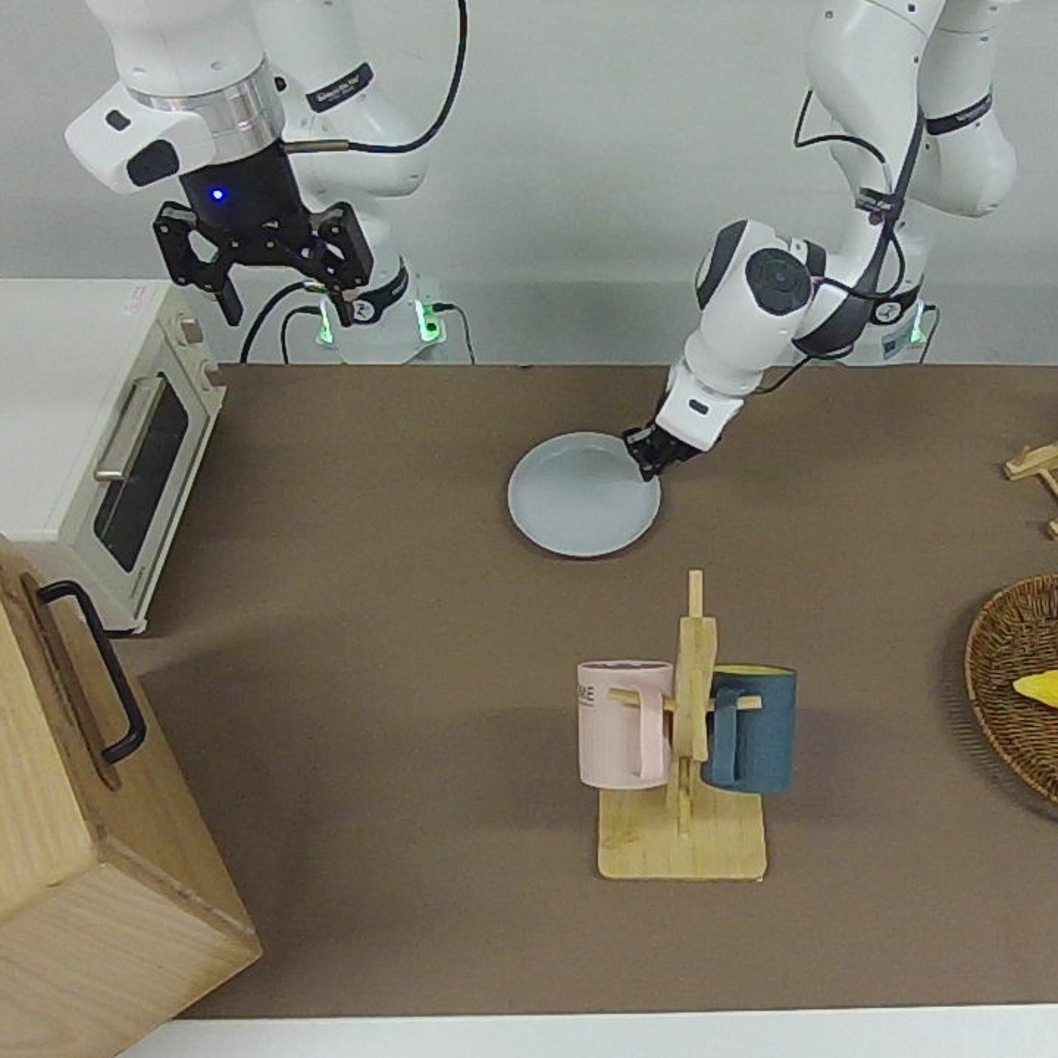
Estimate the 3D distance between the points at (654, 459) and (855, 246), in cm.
32.8
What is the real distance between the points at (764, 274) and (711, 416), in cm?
15.8
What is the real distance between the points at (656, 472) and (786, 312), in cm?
32.8
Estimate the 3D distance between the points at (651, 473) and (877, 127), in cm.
45.8
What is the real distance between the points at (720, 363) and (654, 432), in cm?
15.0
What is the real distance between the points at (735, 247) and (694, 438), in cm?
19.5
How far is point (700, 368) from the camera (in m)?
0.917
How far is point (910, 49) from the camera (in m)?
0.836
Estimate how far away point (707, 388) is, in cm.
92.6
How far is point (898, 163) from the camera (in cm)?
88.7
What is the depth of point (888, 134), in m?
0.871
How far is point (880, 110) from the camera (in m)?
0.858
